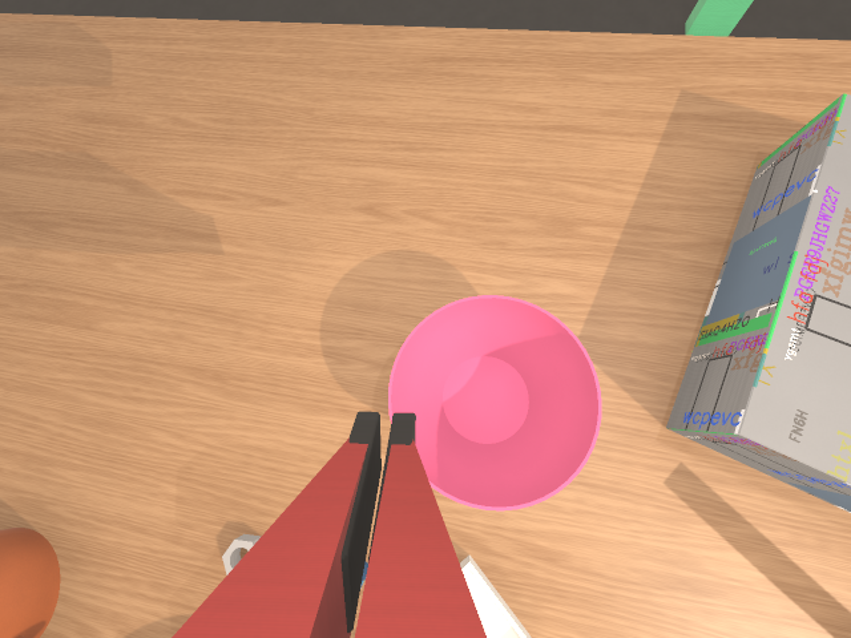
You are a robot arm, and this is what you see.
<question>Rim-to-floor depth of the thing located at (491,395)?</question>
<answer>5 centimetres</answer>
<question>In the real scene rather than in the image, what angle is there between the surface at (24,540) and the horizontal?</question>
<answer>84 deg</answer>
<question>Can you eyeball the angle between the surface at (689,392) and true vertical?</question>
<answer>0 deg</answer>
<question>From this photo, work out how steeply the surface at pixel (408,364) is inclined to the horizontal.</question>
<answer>71 deg</answer>
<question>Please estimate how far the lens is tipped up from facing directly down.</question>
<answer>15 deg</answer>
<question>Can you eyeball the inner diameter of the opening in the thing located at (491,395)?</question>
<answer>10 centimetres</answer>
